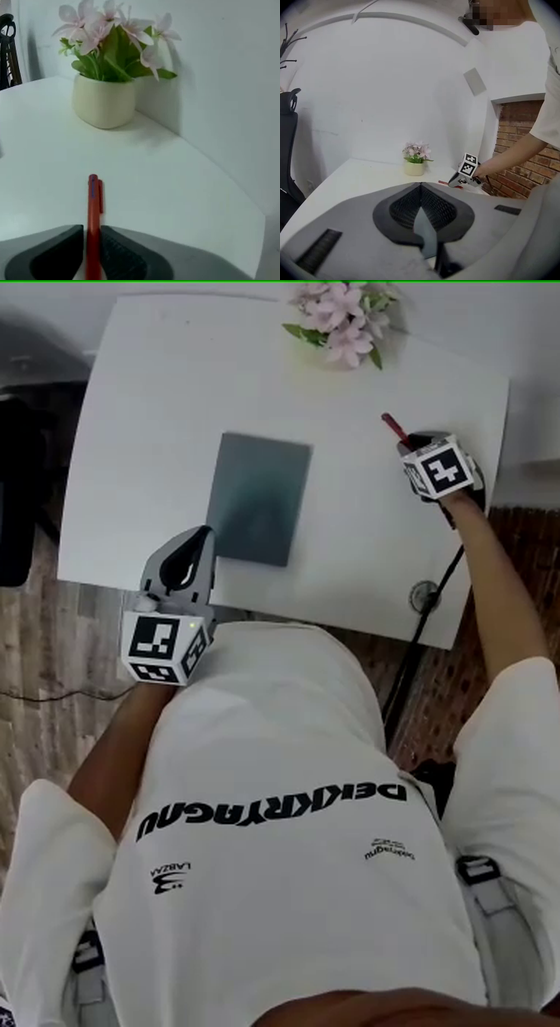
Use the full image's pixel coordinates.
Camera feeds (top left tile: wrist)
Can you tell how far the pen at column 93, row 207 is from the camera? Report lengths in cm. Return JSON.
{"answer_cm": 9.8}
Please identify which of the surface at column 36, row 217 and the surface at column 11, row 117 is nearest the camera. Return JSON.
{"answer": "surface at column 36, row 217"}
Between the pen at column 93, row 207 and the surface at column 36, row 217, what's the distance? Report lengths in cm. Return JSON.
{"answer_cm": 5.9}
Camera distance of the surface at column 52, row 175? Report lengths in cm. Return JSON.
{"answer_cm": 11.7}
